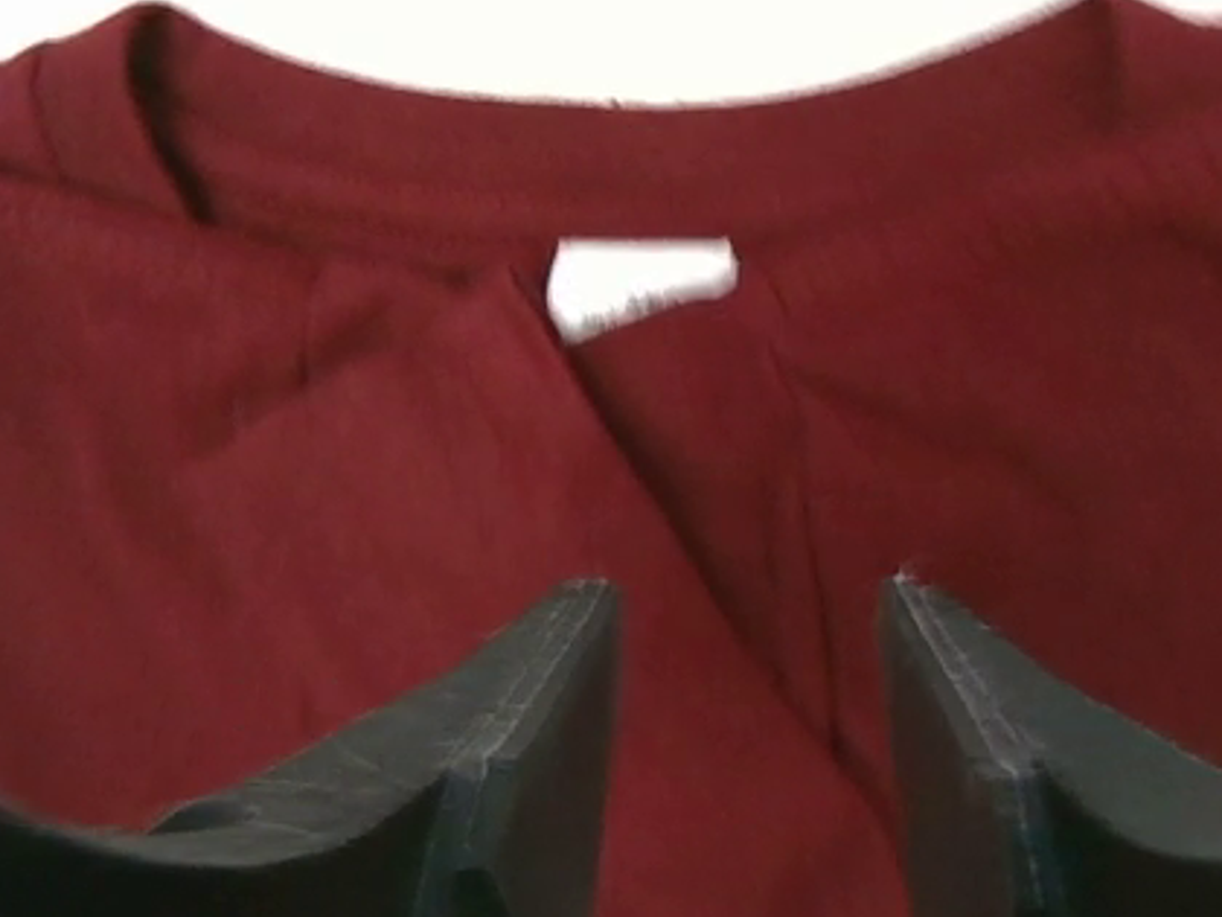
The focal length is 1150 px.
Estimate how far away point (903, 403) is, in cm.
18.8
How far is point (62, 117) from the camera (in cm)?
19.7
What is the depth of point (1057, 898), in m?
0.065
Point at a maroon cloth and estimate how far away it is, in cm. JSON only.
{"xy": [254, 423], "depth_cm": 20.0}
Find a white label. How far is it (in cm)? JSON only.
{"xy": [612, 283], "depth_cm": 19.7}
